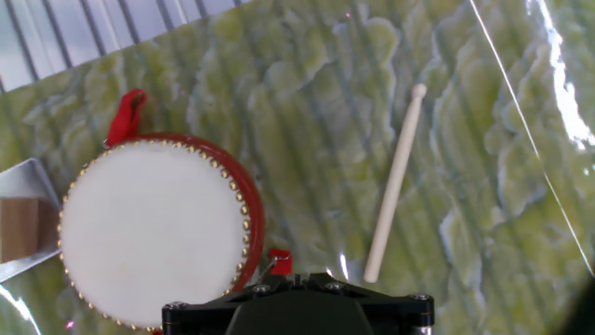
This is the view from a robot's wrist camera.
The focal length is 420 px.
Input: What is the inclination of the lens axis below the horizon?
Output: around 89 deg
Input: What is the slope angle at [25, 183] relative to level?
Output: around 1 deg
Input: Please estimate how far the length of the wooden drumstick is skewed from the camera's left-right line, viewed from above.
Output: around 75 deg
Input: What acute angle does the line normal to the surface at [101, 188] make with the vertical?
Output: around 4 deg
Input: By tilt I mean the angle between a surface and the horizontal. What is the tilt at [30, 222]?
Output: around 88 deg
